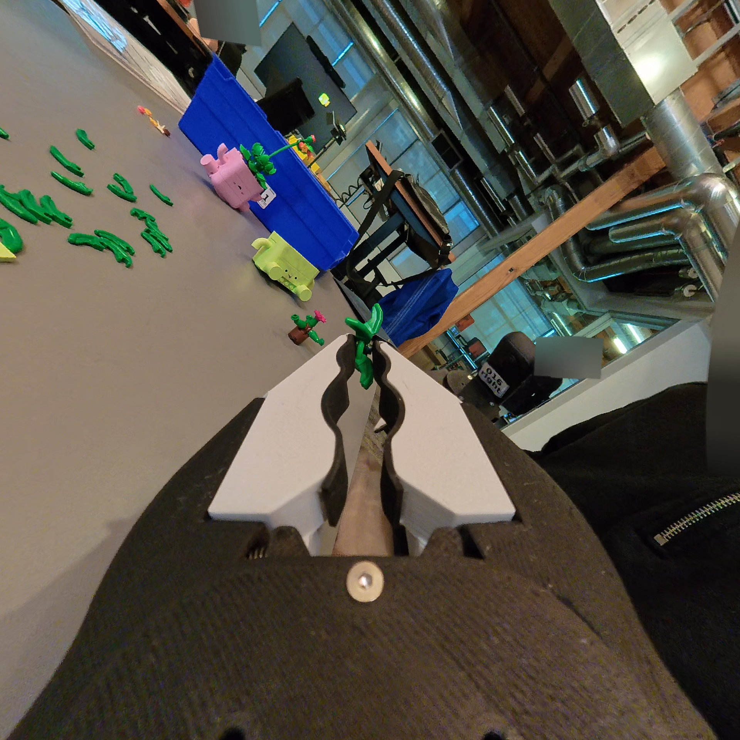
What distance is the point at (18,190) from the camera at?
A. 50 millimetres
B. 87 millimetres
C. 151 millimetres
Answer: C
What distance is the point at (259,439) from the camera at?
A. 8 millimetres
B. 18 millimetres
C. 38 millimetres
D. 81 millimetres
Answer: D
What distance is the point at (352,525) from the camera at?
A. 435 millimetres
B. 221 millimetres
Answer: B
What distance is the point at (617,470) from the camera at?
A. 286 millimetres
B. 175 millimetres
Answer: A
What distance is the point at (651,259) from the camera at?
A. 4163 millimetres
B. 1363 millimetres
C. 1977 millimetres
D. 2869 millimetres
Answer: D
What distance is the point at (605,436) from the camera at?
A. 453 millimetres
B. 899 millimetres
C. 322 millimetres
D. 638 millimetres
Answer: C
